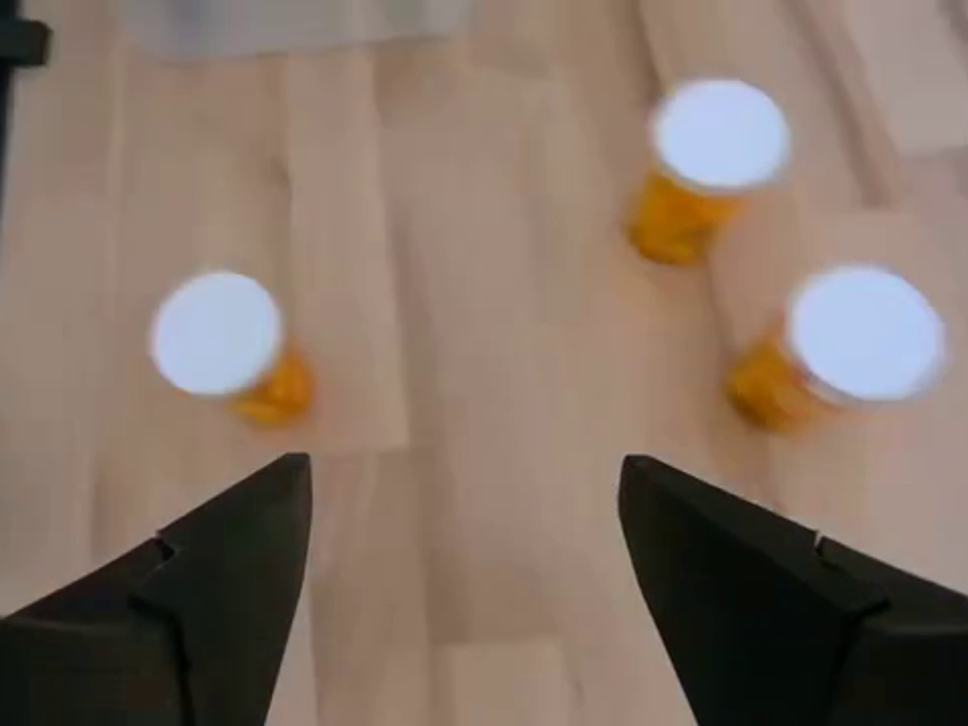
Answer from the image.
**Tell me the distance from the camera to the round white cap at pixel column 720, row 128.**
About 22.8 cm.

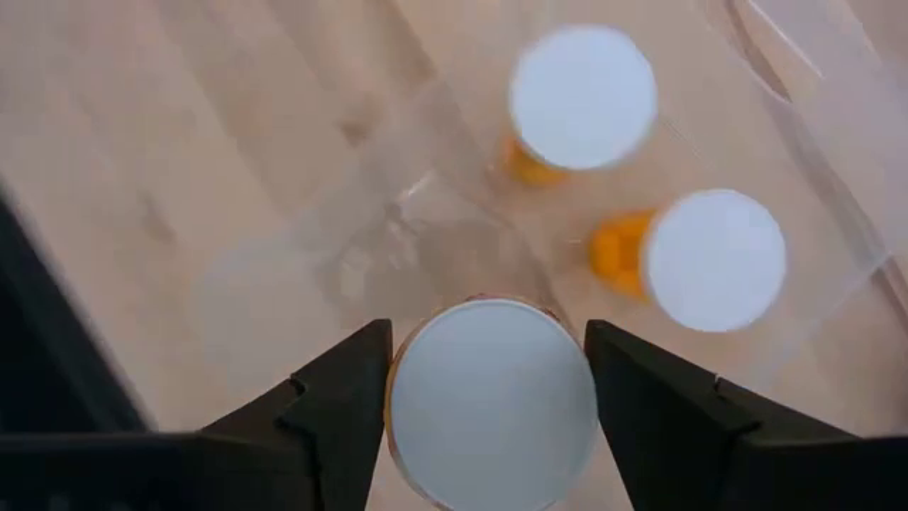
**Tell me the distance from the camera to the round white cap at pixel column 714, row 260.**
About 14.9 cm.

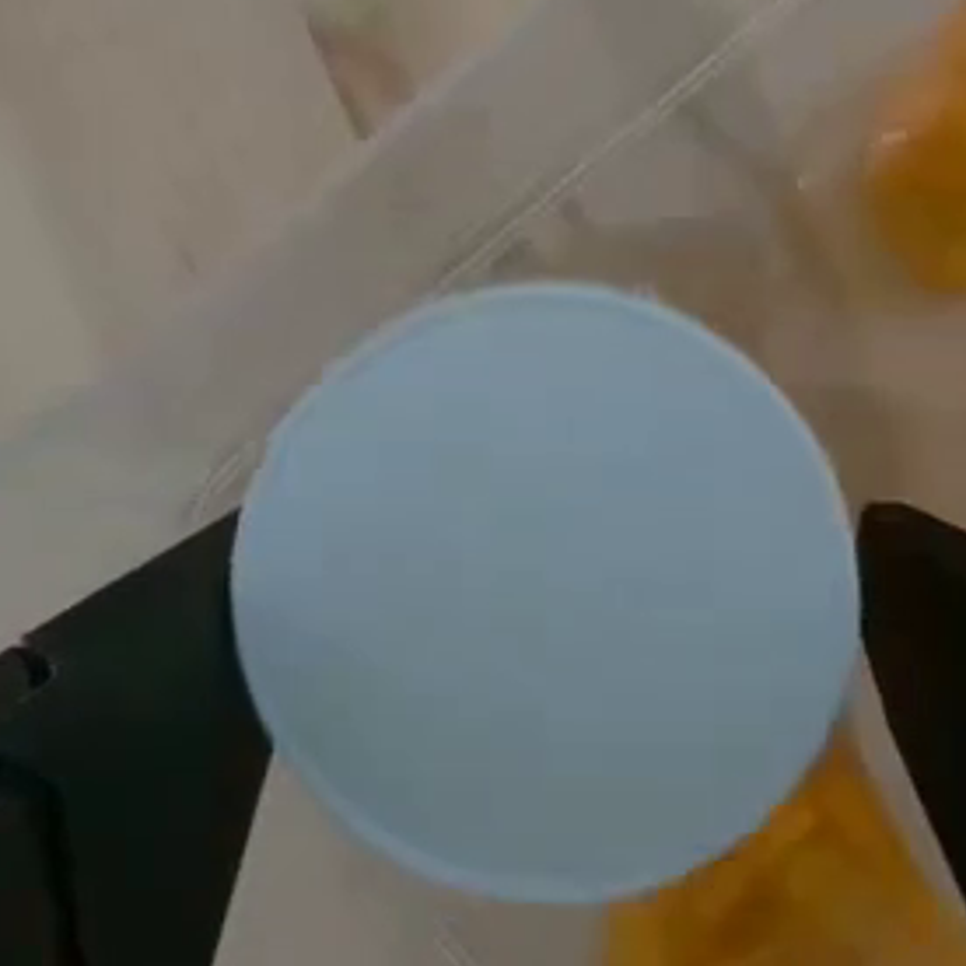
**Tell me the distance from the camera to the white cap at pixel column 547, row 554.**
About 8.3 cm.

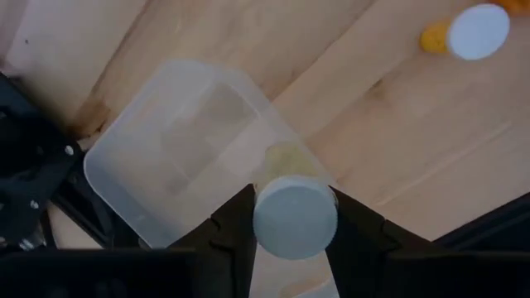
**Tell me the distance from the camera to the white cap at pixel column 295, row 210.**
About 7.8 cm.

